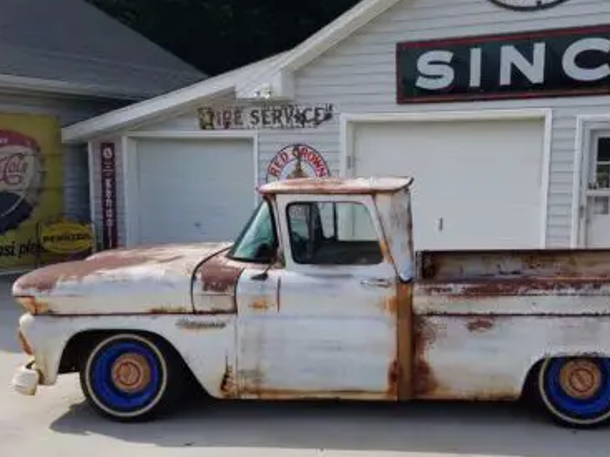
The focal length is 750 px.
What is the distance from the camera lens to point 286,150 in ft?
38.3

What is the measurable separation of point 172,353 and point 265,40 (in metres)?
22.3

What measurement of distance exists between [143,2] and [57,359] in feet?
71.4

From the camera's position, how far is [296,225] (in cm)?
547

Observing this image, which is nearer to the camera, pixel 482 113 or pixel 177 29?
pixel 482 113

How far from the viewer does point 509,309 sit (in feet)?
16.6

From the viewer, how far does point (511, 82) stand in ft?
32.5

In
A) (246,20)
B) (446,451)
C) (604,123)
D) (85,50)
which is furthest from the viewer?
(246,20)

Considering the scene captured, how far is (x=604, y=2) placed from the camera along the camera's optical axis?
365 inches

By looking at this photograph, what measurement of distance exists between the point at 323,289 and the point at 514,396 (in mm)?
1523

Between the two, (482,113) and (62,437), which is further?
(482,113)

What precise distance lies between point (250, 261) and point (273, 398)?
100cm

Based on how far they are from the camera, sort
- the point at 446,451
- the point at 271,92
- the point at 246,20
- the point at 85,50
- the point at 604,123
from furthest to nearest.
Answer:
the point at 246,20
the point at 85,50
the point at 271,92
the point at 604,123
the point at 446,451

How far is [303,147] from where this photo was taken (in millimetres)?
11531

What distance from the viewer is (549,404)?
17.1 ft

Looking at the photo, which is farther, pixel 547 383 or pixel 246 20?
pixel 246 20

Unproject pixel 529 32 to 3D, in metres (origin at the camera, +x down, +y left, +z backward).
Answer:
(-2.57, -2.94, -9.74)

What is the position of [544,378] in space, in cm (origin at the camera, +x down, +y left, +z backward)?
(105, -169, -521)

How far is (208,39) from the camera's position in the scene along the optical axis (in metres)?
26.2

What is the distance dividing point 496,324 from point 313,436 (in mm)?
1478

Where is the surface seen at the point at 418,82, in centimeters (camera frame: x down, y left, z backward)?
(-206, -160, -1056)

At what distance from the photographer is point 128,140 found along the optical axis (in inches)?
520

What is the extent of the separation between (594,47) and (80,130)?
8.49 meters
